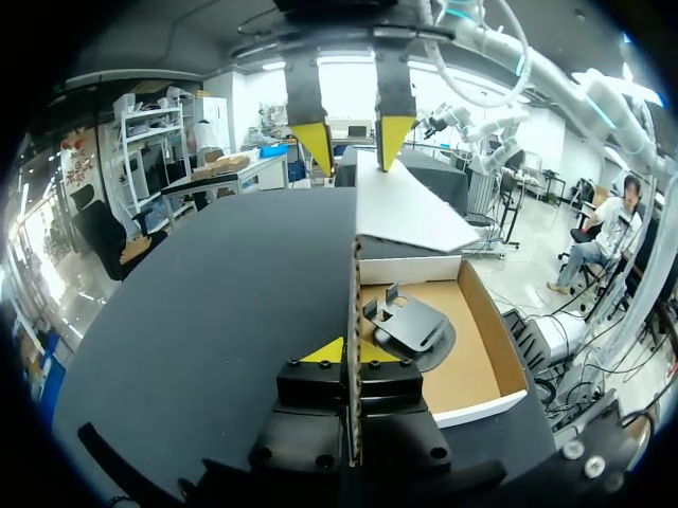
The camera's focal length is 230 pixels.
- Between the spot at pixel (417,141) and the spot at pixel (349,163), how far is it? Report lengths in meters.
- 3.08 metres
- Between the spot at pixel (210,105) and the spot at pixel (256,82), how far is it? Report lengths in meters.
- 1.39 metres
- Between the spot at pixel (402,156) and the spot at pixel (212,168), how far is it? Report lengths in meters.
- 1.28 metres
- The spot at pixel (212,168) is it farther from camera than the spot at pixel (402,156)?
- nope
- Who's closer to the camera, the spot at pixel (349,163) or the spot at pixel (417,141)?
- the spot at pixel (349,163)
- The spot at pixel (210,105) and the spot at pixel (366,122): which is further from the camera?
- the spot at pixel (366,122)
- Is the gap between the camera and the spot at pixel (256,82) smaller than 2 metres?
- nope
